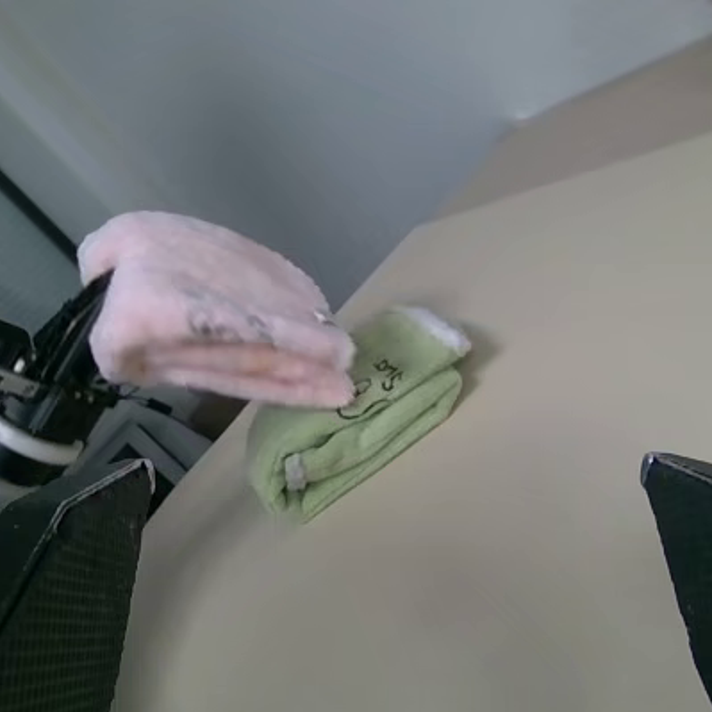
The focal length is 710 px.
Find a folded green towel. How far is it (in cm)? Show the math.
Location: (354, 420)
Edge pixels: (253, 490), (455, 328)
Size in pixels = √((455 − 253)² + (490 − 328)²) = 259 px
Physical size ≈ 17.0 cm
Depth = focal length × physical size / size in pixels = 710 × 17.0 / 259 = 46.6 cm
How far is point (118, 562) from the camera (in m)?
0.087
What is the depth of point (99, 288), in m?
0.396
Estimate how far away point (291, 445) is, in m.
0.465
